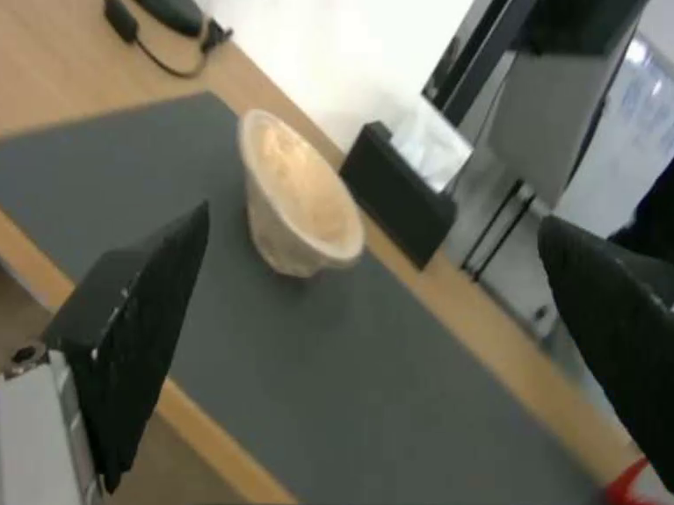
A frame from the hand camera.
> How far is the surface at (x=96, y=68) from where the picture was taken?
Roughly 47.6 centimeters from the viewpoint.
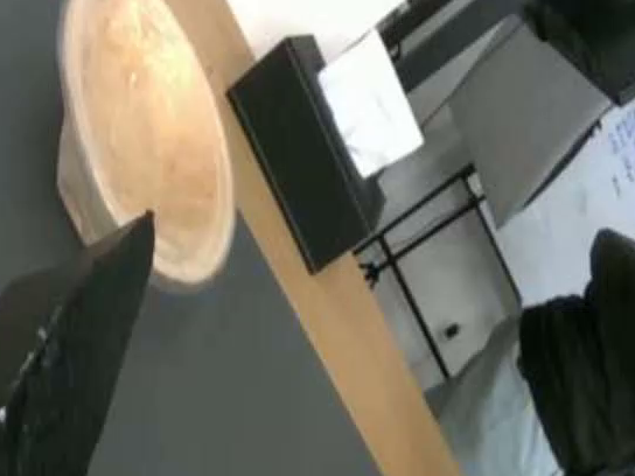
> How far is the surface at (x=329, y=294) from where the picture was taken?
Roughly 73.8 centimeters from the viewpoint.
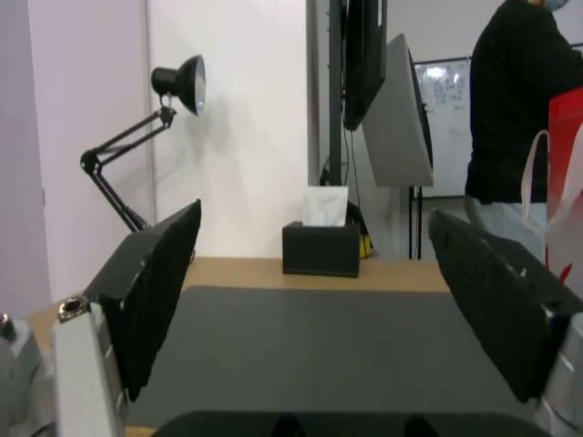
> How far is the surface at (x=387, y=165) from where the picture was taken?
Roughly 214.1 centimeters from the viewpoint.
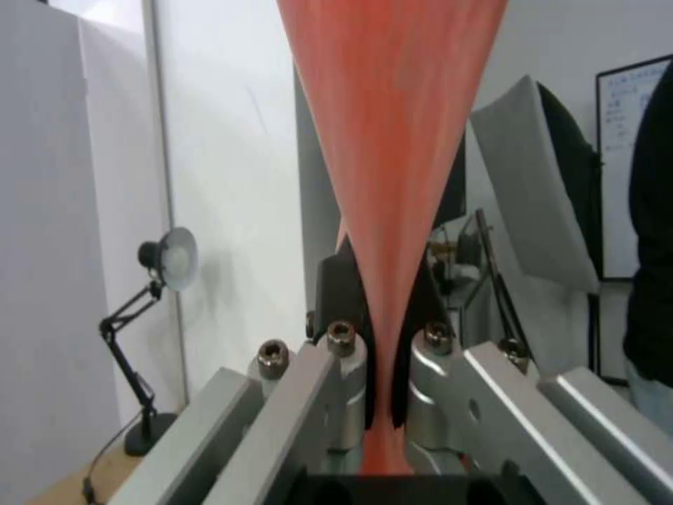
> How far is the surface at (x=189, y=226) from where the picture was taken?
Roughly 108.5 centimeters from the viewpoint.
